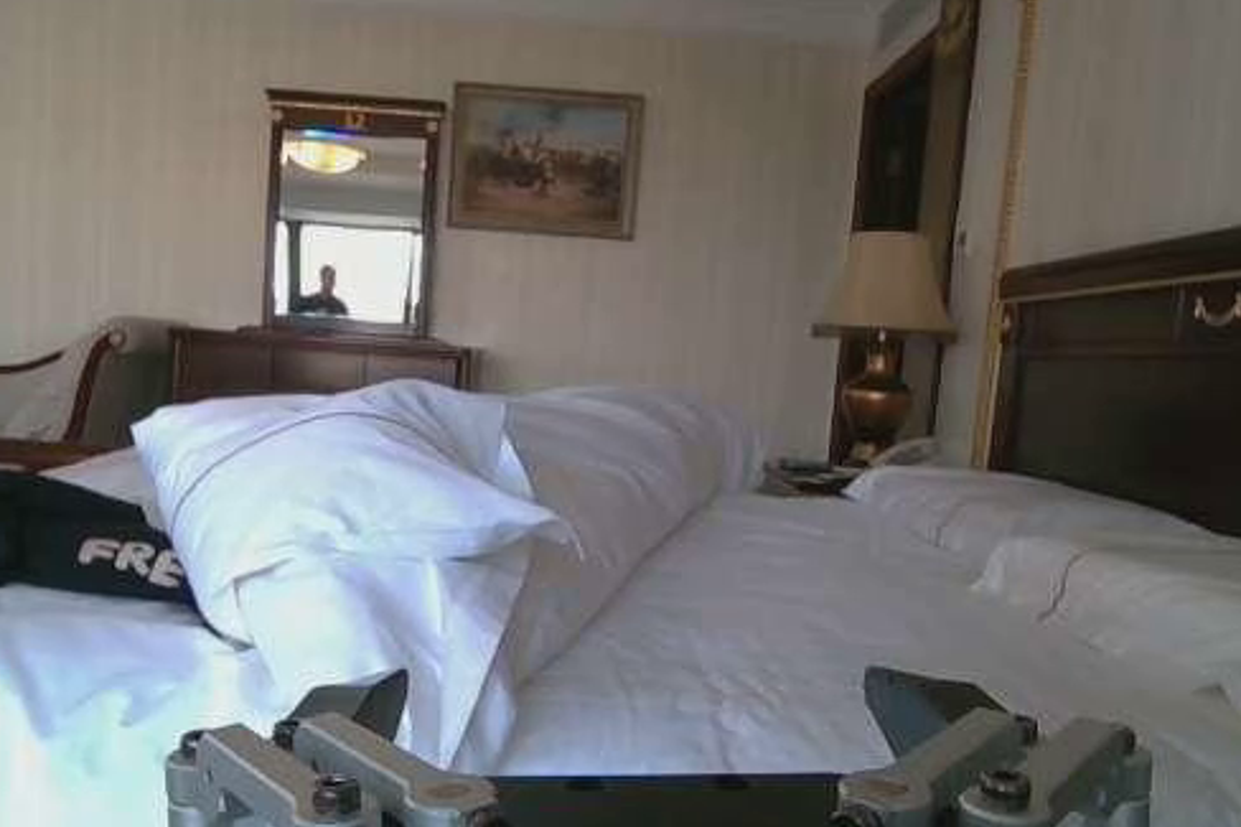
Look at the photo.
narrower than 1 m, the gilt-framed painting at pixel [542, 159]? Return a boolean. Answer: true
